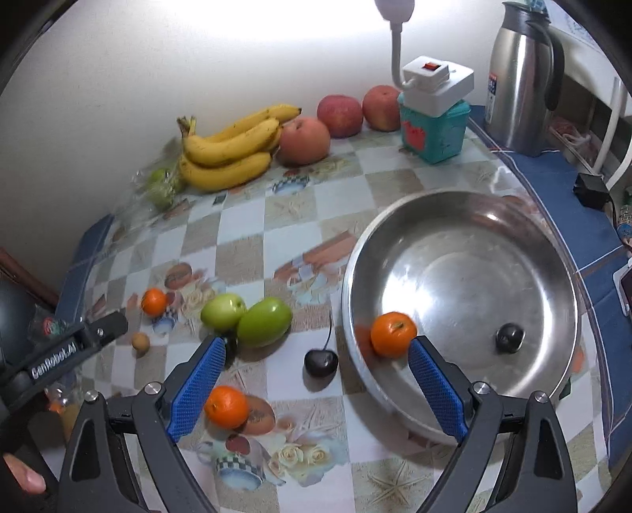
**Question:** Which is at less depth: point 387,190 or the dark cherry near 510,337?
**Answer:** the dark cherry near 510,337

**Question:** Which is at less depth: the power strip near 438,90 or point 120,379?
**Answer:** the power strip near 438,90

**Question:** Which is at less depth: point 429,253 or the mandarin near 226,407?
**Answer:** the mandarin near 226,407

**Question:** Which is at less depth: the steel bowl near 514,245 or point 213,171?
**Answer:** the steel bowl near 514,245

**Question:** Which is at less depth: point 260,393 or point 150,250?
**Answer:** point 260,393

